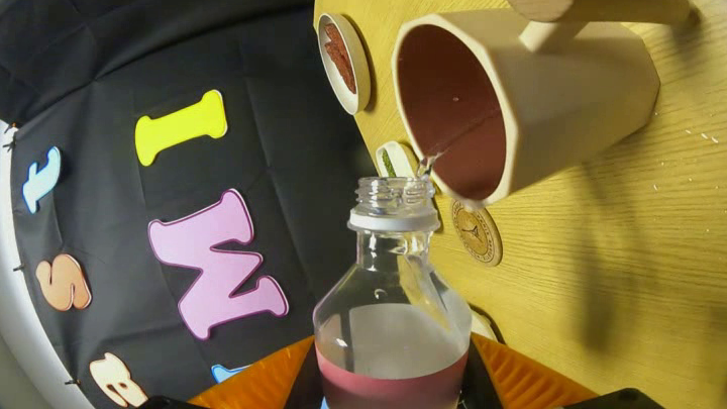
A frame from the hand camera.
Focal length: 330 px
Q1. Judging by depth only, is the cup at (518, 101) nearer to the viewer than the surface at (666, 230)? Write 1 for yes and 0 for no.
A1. 1

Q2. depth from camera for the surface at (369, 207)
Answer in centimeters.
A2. 11.3

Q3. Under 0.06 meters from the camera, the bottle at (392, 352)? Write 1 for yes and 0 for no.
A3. 0

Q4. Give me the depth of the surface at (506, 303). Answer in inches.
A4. 14.8

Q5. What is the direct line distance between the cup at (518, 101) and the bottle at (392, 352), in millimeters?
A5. 102

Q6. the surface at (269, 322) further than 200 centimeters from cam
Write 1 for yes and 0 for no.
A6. 0

